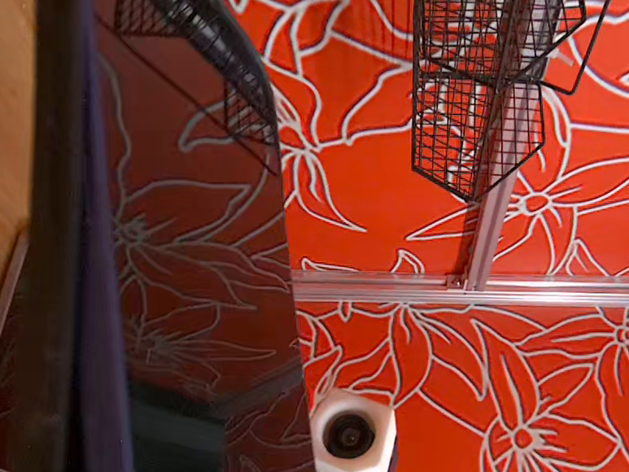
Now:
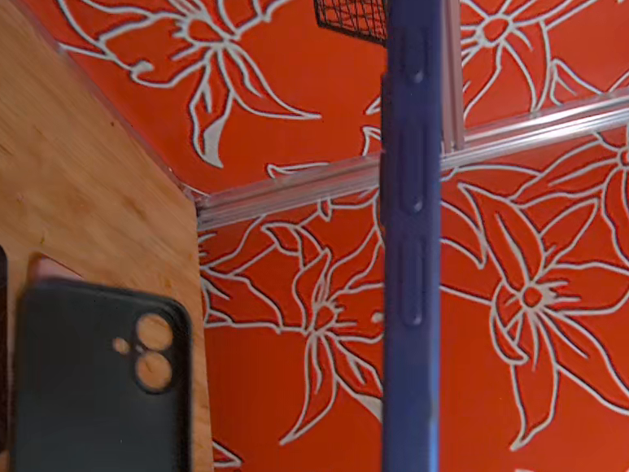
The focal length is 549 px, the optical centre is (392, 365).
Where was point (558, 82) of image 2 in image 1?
[575, 257]
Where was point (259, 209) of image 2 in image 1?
hidden
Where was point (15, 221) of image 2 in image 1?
hidden
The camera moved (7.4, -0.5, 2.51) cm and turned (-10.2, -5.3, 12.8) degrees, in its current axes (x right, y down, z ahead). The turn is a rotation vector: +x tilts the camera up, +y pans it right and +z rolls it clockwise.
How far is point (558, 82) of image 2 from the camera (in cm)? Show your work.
Match in image 1: (575, 257)
Lens distortion: small, but non-square pixels can throw off triangulation
Estimated depth ~ 75.4 cm
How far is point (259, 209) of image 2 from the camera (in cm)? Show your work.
Match in image 1: hidden, so can't triangulate
Estimated depth ~ 86.0 cm
